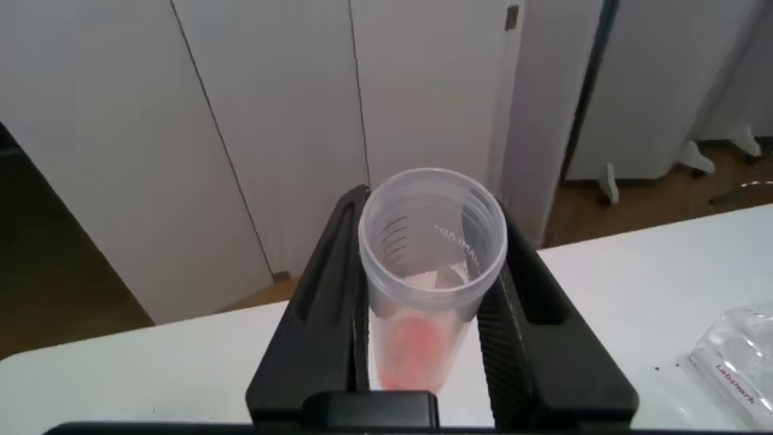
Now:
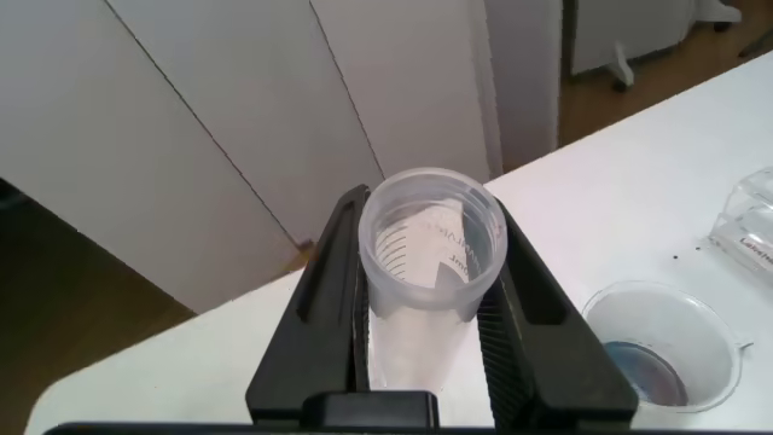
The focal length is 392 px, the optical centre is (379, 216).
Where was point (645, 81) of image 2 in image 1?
[626, 203]
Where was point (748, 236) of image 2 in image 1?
[724, 363]
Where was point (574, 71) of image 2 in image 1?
[568, 178]
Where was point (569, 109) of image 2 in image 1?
[557, 209]
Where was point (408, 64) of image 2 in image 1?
[429, 131]
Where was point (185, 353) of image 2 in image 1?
[163, 351]
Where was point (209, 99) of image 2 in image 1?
[235, 110]
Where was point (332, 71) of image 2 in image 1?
[357, 118]
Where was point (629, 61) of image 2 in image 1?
[617, 181]
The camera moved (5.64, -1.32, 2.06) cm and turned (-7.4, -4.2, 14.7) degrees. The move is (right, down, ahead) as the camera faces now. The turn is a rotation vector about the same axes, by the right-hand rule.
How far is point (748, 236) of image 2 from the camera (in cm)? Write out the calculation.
In image 1: (724, 363)
Lens distortion: small
Corrected for the turn = (724, 363) rotated by (7.4, 4.2, -14.7) degrees = (790, 218)
Parallax in x = 790 − 748 = 42 px
Pixels from centre = 790 − 379 = 411 px
Depth = (focal length × move right − pixels from centre × move ahead) ÷ parallax = (392 × 5.64 − 411 × 2.06) ÷ 42 = (2210.88 − 846.66) ÷ 42 = 1364.22 ÷ 42 = 32.5 cm
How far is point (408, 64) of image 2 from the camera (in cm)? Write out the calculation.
In image 1: (429, 131)
Lens distortion: small
Corrected for the turn = (429, 131) rotated by (7.4, 4.2, -14.7) degrees = (430, 61)
Parallax in x = 430 − 408 = 22 px
Pixels from centre = 430 − 379 = 51 px
Depth = (focal length × move right − pixels from centre × move ahead) ÷ parallax = (392 × 5.64 − 51 × 2.06) ÷ 22 = (2210.88 − 105.06) ÷ 22 = 2105.82 ÷ 22 = 95.7 cm
